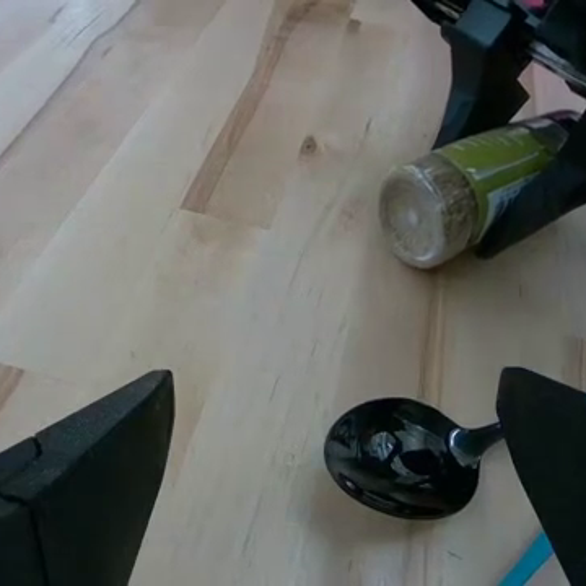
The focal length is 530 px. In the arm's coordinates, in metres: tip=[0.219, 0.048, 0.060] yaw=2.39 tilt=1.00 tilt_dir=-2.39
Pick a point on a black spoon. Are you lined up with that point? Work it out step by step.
Black spoon: pixel (404, 459)
Spot straight below the gripper: (300, 500)
Gap right in the picture ≈ 0.028 m
Gap up in the picture ≈ 0.005 m
Picture right, in the arm's axes = (cos(yaw), sin(yaw)) = (cos(2.39), sin(2.39)) = (-0.731, 0.683)
Picture up, in the arm's axes = (-sin(yaw), cos(yaw)) = (-0.683, -0.731)
Move = gap right × picture right + gap up × picture up = 0.028 × (-0.731, 0.683) + 0.005 × (-0.683, -0.731) = (-0.024, 0.015) m
Target = tip + move = (0.219, 0.048) + (-0.024, 0.015) = (0.195, 0.063) m
Length of the move = √((-0.024)² + 0.015²) = 0.028 m
Lined up (within 0.02 m)? 0.028 ≥ 0.02, so no
